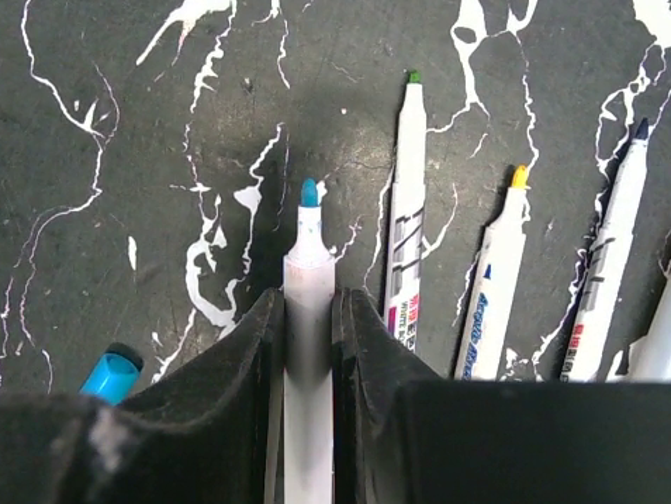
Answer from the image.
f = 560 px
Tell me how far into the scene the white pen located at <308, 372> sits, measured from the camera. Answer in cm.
14.4 cm
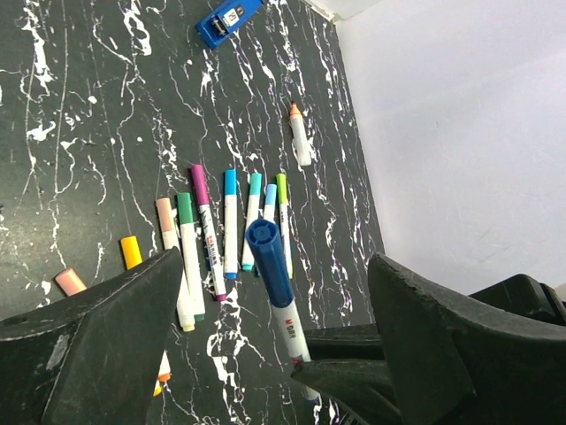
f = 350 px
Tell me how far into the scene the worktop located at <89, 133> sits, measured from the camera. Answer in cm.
27.8 cm
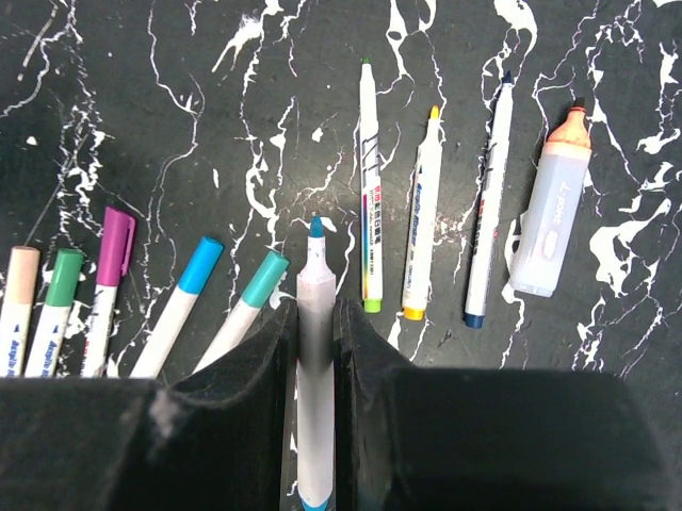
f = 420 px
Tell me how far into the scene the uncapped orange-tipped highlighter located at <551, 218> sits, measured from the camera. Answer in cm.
21.3 cm
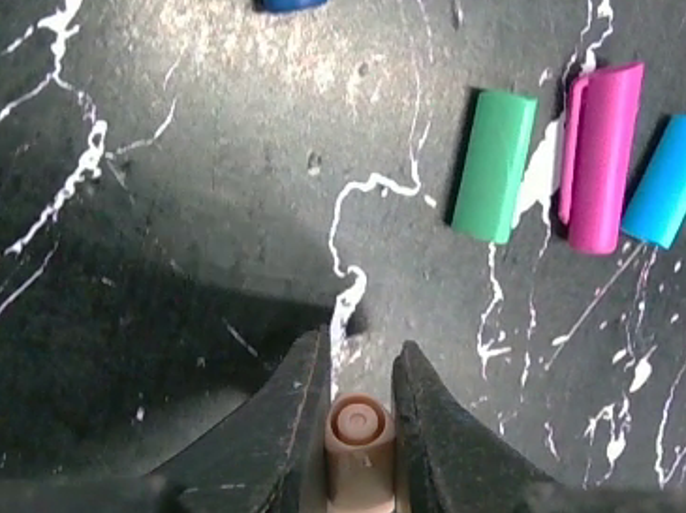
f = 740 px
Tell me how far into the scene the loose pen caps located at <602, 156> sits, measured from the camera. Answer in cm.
15.7 cm
